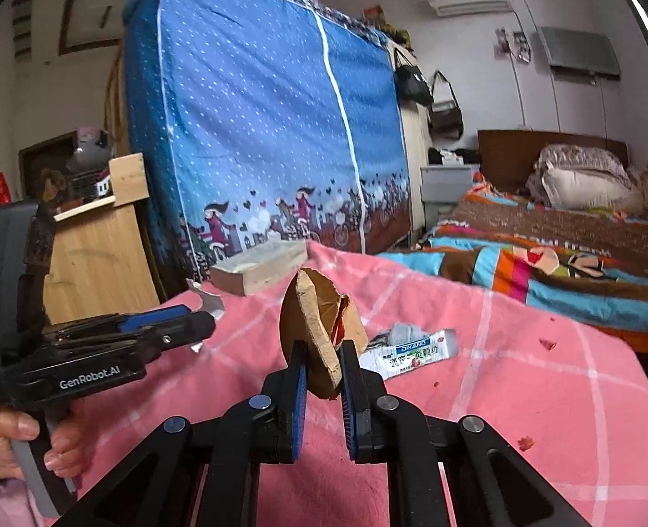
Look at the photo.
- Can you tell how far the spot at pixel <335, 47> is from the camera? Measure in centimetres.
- Seen from the camera, the spot at pixel <335, 47> lies at a depth of 109.3cm.
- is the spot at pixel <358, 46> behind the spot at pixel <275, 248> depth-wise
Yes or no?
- Yes
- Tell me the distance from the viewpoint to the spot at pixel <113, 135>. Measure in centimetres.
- In this image, the depth of the spot at pixel <113, 135> is roughly 106.0cm.
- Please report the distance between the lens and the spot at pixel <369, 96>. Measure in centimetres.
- The depth of the spot at pixel <369, 96> is 132.6cm.
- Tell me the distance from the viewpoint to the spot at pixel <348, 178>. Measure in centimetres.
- The spot at pixel <348, 178> is at a depth of 119.4cm.
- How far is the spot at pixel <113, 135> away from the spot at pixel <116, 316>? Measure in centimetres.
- The real-world distance between the spot at pixel <113, 135> and the spot at pixel <116, 316> is approximately 149.6cm.
